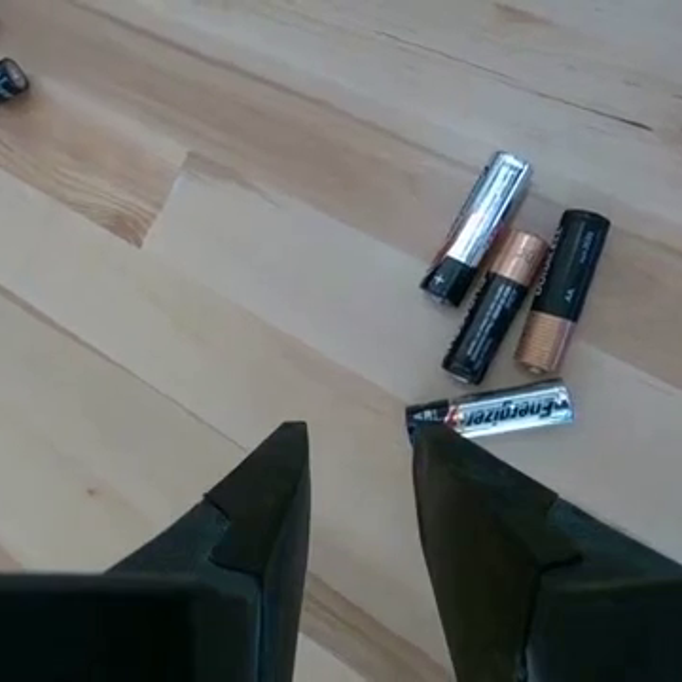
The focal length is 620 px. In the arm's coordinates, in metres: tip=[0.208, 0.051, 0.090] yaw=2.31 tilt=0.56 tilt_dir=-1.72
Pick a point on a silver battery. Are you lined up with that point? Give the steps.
Silver battery: pixel (491, 412)
Going straight down, the gripper lands at: (445, 424)
Error right in the picture ≈ 0.015 m
Error up in the picture ≈ 0.005 m
Picture right, in the arm's axes = (cos(yaw), sin(yaw)) = (cos(2.31), sin(2.31)) = (-0.674, 0.739)
Picture up, in the arm's axes = (-sin(yaw), cos(yaw)) = (-0.739, -0.674)
Move = error right * picture right + error up * picture up = 0.015 * (-0.674, 0.739) + 0.005 * (-0.739, -0.674) = (-0.014, 0.008) m
Target = tip + move = (0.208, 0.051) + (-0.014, 0.008) = (0.194, 0.059) m
Length of the move = sqrt((-0.014)^2 + 0.008^2) = 0.016 m
Lined up (within 0.02 m)? 0.016 < 0.02, so yes
